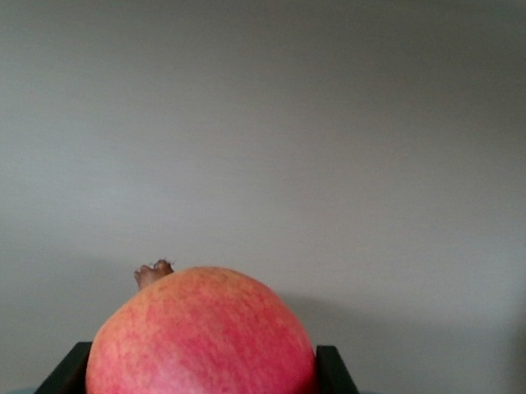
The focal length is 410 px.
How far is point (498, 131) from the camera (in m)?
0.257
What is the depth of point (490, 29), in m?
0.264
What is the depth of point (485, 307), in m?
0.245
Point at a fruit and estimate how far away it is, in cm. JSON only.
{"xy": [199, 371], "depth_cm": 11.3}
